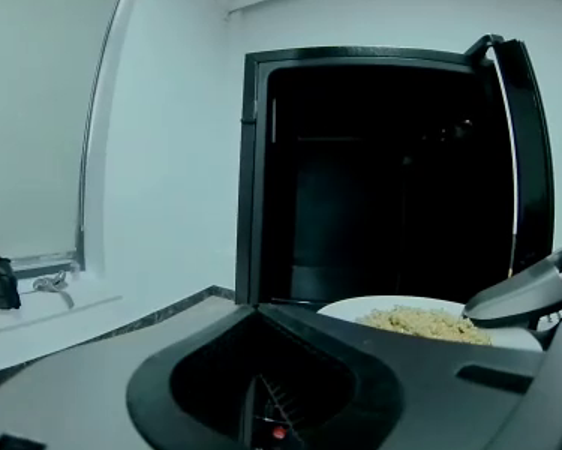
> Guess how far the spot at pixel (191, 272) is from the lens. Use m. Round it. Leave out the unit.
1.60
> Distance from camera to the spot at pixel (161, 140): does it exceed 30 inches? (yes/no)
Yes
